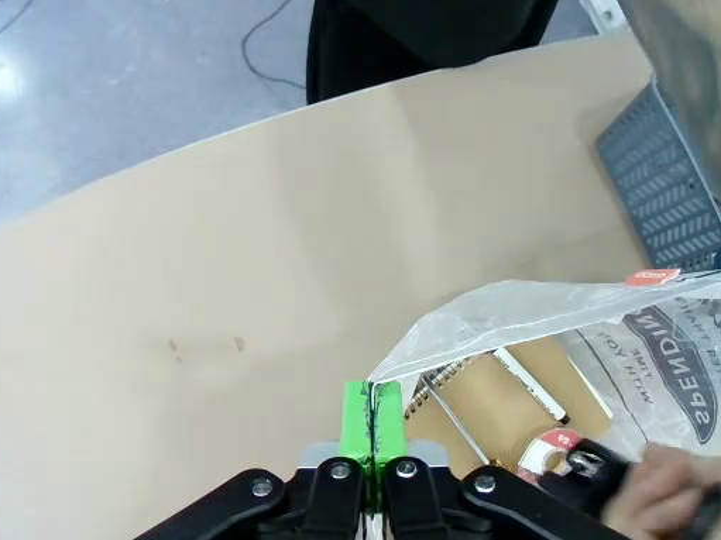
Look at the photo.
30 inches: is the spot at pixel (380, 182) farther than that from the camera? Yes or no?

no

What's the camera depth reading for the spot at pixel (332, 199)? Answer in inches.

14.9 inches

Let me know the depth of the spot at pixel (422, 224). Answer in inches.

14.9 inches

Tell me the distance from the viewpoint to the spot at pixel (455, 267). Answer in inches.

14.7 inches

